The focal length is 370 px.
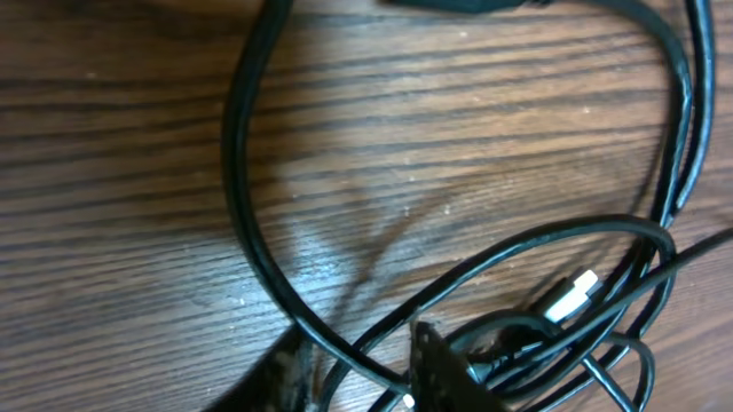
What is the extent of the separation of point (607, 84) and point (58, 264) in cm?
15.2

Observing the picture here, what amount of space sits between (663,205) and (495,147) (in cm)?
7.6

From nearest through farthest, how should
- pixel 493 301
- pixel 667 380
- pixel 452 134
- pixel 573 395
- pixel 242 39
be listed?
1. pixel 242 39
2. pixel 452 134
3. pixel 493 301
4. pixel 573 395
5. pixel 667 380

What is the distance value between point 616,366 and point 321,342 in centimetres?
16.5

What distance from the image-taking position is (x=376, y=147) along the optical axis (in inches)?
3.78

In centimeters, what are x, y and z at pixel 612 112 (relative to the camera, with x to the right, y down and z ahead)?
(7.3, -2.8, 11.0)

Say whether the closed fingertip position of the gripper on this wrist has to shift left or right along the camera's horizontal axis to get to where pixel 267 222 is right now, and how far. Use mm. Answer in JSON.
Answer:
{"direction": "left", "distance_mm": 25}

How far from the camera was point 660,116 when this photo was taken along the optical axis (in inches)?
4.55

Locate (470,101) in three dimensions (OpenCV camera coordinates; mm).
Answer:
(27, -28, 97)

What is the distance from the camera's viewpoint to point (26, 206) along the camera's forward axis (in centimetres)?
8.1

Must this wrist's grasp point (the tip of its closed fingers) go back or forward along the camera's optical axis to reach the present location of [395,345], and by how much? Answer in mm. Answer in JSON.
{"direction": "forward", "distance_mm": 39}

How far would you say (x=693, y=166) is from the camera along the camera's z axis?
12.5 cm

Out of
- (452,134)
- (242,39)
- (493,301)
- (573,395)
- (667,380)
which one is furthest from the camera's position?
(667,380)

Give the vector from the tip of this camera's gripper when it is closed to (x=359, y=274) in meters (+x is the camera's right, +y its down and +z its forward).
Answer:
(-0.002, -0.013, 0.019)

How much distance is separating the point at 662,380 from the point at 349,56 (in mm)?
247

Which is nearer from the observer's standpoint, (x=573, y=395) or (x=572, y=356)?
(x=572, y=356)

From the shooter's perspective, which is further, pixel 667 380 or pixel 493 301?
pixel 667 380

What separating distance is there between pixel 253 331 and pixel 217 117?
66 mm

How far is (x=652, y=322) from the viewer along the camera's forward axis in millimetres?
160

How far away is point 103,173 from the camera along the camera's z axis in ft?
0.269

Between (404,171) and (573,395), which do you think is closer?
(404,171)

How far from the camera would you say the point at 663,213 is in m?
0.133

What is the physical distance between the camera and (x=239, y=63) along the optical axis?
0.078m

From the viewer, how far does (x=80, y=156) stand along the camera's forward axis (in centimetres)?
7.9

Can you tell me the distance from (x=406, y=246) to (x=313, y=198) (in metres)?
0.033

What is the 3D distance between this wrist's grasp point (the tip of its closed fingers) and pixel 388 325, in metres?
0.030

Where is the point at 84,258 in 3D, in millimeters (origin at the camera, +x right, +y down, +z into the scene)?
(-69, 12, 90)
